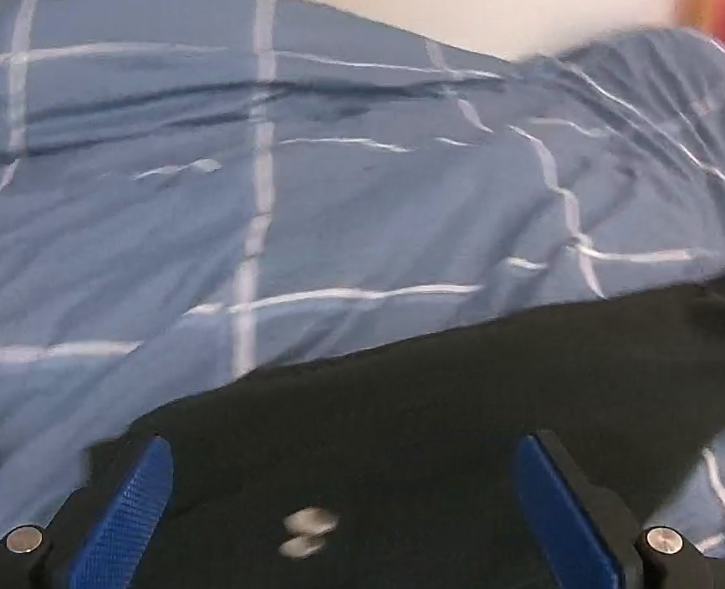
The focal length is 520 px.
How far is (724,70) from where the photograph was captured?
0.754m

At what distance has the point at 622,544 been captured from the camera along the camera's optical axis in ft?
0.234

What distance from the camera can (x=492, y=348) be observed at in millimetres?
342

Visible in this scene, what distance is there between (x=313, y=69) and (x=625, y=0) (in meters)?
0.874

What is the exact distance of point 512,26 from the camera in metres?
1.010

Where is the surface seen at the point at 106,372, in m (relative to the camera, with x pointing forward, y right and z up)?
(0.312, -0.171, -0.052)

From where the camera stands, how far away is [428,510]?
0.806ft

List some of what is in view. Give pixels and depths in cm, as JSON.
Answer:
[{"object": "black pants", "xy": [434, 426], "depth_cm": 29.5}, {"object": "blue checked duvet", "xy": [216, 199], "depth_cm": 47.3}]

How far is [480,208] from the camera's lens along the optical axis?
47.3cm

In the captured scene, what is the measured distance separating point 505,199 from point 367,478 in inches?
12.86

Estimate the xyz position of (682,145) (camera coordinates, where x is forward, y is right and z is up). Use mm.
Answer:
(684, 513, 238)

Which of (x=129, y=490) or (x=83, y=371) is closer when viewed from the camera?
(x=129, y=490)

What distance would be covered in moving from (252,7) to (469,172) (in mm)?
410

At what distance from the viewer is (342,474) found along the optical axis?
26.4 centimetres

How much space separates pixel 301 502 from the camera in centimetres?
24.8

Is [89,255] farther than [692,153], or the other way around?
[692,153]

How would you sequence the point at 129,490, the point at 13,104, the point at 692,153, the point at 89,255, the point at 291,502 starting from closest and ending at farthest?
the point at 129,490
the point at 291,502
the point at 89,255
the point at 13,104
the point at 692,153

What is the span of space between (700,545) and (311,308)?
12.16 inches
